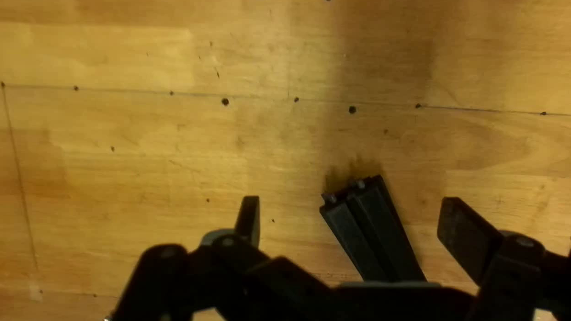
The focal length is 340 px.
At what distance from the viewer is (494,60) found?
1.275 feet

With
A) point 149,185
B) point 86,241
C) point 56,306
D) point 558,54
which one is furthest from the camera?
point 56,306

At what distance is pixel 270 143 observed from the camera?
43.7 centimetres

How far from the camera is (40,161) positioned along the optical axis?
475mm

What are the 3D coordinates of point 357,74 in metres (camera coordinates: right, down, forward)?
(0.087, -0.104, 0.407)

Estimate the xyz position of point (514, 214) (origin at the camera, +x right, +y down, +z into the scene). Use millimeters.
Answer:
(292, 69, 428)

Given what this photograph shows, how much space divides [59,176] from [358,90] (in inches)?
16.88

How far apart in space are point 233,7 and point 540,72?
36.5 cm

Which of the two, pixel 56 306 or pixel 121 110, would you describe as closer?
pixel 121 110

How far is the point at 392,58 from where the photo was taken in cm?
39.9

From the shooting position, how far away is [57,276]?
52.0 cm

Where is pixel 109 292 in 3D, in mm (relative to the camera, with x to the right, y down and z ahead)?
(-270, 202, 517)

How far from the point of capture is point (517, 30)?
379mm

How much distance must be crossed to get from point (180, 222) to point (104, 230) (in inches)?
4.61

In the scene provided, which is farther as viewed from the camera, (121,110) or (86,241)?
(86,241)

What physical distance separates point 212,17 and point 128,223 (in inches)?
12.11

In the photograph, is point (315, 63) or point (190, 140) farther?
point (190, 140)

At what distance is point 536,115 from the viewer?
1.306 ft

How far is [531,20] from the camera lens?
1.231 ft

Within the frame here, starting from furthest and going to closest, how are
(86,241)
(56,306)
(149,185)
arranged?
(56,306)
(86,241)
(149,185)

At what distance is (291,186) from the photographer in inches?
17.64

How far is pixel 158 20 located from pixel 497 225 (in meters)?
0.50

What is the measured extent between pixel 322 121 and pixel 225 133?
0.413 feet
